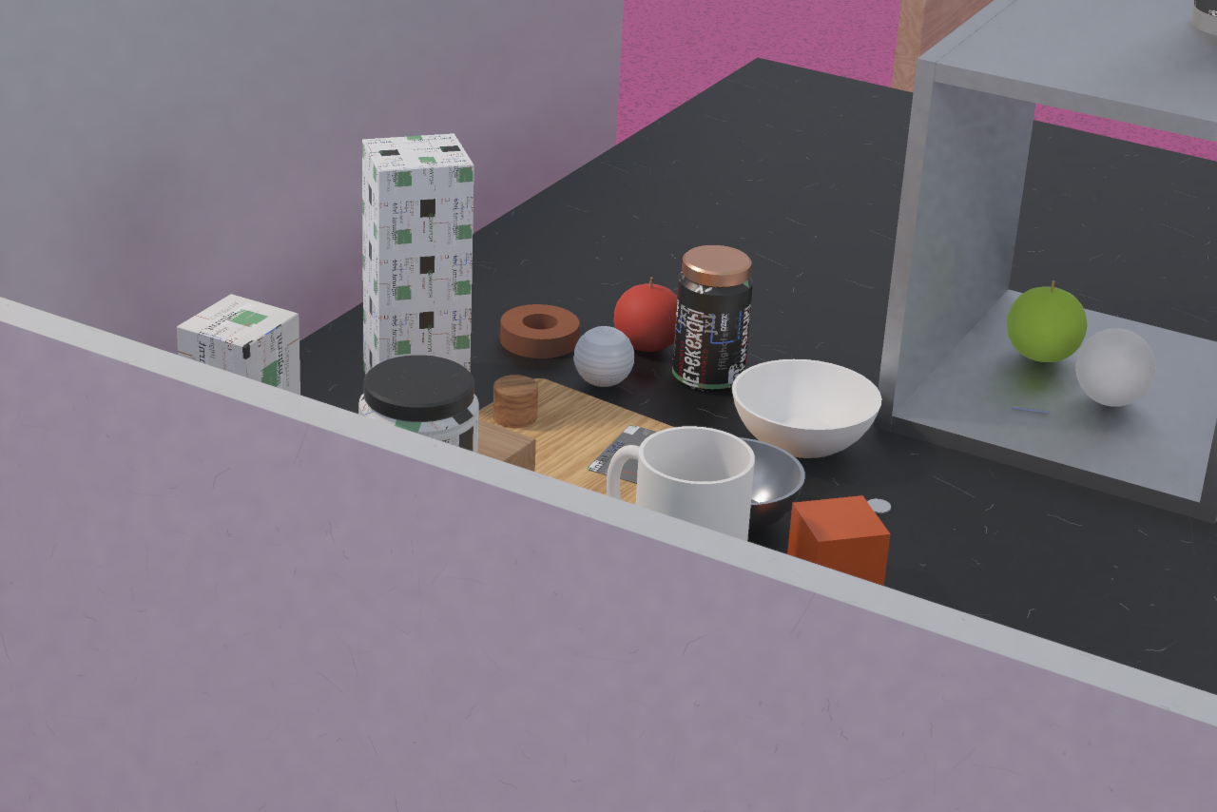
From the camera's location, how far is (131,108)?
1.972m

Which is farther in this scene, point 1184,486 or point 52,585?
point 1184,486

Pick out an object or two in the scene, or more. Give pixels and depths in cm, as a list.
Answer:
- jar (712, 318): 186.7 cm
- coin (879, 506): 174.6 cm

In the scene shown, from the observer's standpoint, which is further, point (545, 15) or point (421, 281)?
point (545, 15)

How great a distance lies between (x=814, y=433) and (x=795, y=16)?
4.074 metres

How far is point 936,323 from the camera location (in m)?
1.901

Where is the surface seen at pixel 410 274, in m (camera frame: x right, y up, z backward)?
(-0.163, 0.108, -1.805)

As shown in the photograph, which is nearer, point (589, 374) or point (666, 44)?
point (589, 374)

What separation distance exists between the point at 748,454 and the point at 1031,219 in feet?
2.626

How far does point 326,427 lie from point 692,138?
1488mm

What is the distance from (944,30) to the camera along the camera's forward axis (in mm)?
4164

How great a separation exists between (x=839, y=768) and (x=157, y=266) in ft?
4.224

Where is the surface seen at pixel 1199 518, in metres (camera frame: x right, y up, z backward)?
(0.471, -0.090, -1.755)

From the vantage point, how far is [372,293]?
1.835 meters

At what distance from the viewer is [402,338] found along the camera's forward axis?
1831 millimetres

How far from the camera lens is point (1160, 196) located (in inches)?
92.54

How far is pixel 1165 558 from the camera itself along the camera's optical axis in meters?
1.700

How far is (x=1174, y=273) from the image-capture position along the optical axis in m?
2.175
